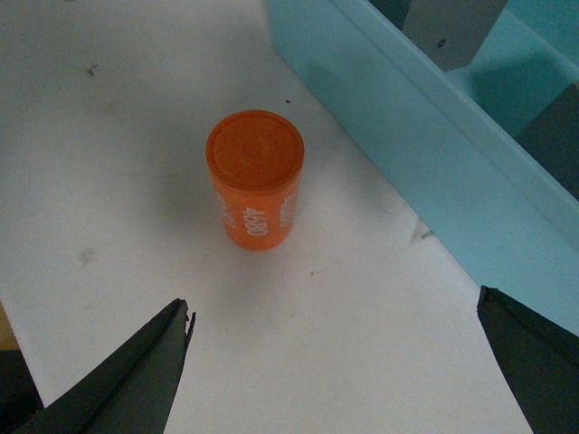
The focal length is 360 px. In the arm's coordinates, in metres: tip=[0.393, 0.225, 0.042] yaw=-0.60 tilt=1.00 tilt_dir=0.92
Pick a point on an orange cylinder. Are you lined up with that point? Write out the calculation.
Orange cylinder: pixel (254, 151)
Going straight down, the gripper lands at: (284, 353)
Error right in the picture: about -0.022 m
Error up in the picture: about 0.078 m
Picture right, in the arm's axes = (cos(yaw), sin(yaw)) = (cos(-0.60), sin(-0.60)) = (0.825, -0.565)
Picture up, in the arm's axes = (-sin(yaw), cos(yaw)) = (0.565, 0.825)
Move = error right * picture right + error up * picture up = -0.022 * (0.825, -0.565) + 0.078 * (0.565, 0.825) = (0.026, 0.077) m
New position = tip + move = (0.393, 0.225) + (0.026, 0.077) = (0.419, 0.302) m
Distance to move = sqrt(0.026^2 + 0.077^2) = 0.081 m
Lined up (within 0.02 m)? 0.081 >= 0.02, so no
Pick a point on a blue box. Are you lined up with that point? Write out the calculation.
Blue box: pixel (501, 214)
Going straight down, the gripper lands at: (284, 353)
Error right in the picture: about 0.098 m
Error up in the picture: about 0.057 m
Picture right, in the arm's axes = (cos(yaw), sin(yaw)) = (cos(-0.60), sin(-0.60)) = (0.825, -0.565)
Picture up, in the arm's axes = (-sin(yaw), cos(yaw)) = (0.565, 0.825)
Move = error right * picture right + error up * picture up = 0.098 * (0.825, -0.565) + 0.057 * (0.565, 0.825) = (0.113, -0.008) m
New position = tip + move = (0.393, 0.225) + (0.113, -0.008) = (0.506, 0.217) m
Distance to move = sqrt(0.113^2 + (-0.008)^2) = 0.113 m
Lined up (within 0.02 m)? 0.113 >= 0.02, so no
